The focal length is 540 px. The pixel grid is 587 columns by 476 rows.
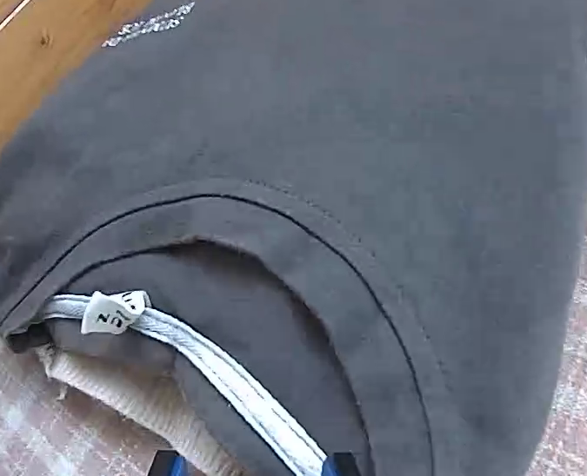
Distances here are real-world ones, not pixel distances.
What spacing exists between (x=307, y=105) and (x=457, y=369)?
0.091 metres

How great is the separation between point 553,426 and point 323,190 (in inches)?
3.98

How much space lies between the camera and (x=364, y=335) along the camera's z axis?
12.2 cm

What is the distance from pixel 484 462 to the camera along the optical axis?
0.112 metres

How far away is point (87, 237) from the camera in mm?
177

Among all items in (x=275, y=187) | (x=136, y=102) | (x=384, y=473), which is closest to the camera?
(x=384, y=473)

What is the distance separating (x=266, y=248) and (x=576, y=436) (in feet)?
0.364

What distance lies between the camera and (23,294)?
0.190 m

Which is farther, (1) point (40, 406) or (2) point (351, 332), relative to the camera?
(1) point (40, 406)

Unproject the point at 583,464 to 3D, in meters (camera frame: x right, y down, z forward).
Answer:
(0.091, 0.065, 0.136)

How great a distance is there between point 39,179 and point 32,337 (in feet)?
0.214

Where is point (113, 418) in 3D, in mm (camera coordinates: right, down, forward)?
(-74, 73, 202)

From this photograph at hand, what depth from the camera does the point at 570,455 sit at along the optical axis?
139 millimetres

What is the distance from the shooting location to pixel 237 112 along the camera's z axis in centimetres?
17.3

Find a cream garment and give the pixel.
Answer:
[156,409]

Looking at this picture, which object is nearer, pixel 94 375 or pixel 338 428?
pixel 338 428

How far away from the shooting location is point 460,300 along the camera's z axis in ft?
0.404

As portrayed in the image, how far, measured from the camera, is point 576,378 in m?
0.151
